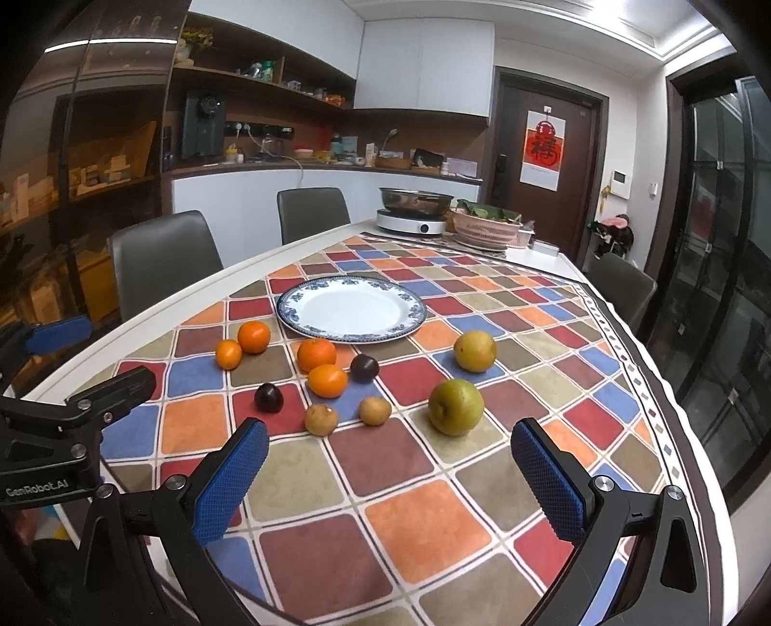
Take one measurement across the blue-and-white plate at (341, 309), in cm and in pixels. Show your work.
Real size ≈ 21.6 cm
Opposite edges: (277, 304), (426, 314)
Size in pixels = √((426 − 277)² + (314 − 304)²) = 149 px
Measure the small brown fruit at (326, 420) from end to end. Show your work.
Real size ≈ 2.7 cm
Opposite edges: (304, 420), (338, 420)
Size in pixels = 338 − 304 = 34 px
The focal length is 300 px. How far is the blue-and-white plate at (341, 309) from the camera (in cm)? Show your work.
Depth = focal length × real size / size in pixels = 300 × 21.6 / 149 = 43.5 cm
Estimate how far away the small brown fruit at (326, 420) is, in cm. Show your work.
Depth = focal length × real size / size in pixels = 300 × 2.7 / 34 = 23.8 cm
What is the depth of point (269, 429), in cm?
23.4
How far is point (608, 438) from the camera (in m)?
0.245
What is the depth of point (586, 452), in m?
0.231
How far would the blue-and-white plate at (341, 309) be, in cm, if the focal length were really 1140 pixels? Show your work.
Depth = focal length × real size / size in pixels = 1140 × 21.6 / 149 = 165.3 cm
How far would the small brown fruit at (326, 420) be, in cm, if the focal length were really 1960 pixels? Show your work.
Depth = focal length × real size / size in pixels = 1960 × 2.7 / 34 = 155.6 cm
